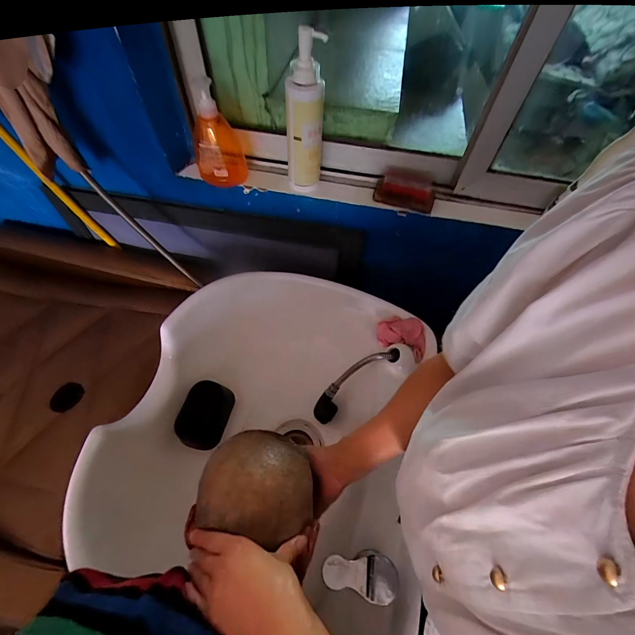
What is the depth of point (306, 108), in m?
0.52
